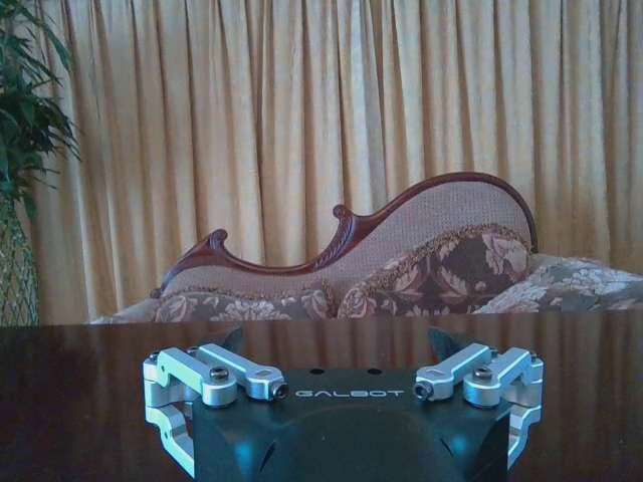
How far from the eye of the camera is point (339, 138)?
219.8 centimetres

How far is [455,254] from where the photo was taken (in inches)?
55.75

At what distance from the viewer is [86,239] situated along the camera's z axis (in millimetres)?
2374

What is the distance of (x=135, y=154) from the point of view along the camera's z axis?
2.34 metres

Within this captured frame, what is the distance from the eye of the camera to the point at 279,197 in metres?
2.31

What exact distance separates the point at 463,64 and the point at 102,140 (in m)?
2.13

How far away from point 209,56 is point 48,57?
94.2 cm

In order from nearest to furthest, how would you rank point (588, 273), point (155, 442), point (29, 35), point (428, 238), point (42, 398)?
point (155, 442)
point (42, 398)
point (588, 273)
point (428, 238)
point (29, 35)

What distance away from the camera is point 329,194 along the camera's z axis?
2.24 m

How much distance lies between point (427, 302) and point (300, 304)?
476 millimetres

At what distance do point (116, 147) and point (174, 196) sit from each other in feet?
1.51

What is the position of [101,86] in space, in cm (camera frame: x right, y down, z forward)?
(-128.3, -93.3, 231.5)

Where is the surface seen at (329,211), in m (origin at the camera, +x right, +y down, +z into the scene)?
(0.064, -0.182, 2.226)

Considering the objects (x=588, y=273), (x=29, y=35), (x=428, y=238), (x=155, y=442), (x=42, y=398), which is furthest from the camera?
(x=29, y=35)

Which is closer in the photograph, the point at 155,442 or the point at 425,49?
the point at 155,442

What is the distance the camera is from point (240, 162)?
2.28 metres

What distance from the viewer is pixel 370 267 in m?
1.64

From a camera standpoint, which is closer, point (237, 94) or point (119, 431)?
point (119, 431)

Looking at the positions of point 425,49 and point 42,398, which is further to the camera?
point 425,49

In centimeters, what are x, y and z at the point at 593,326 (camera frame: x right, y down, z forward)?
(32.2, 9.8, 45.6)

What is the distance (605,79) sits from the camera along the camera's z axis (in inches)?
81.54

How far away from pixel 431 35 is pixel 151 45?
1601 mm

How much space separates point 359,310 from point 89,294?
183.3cm
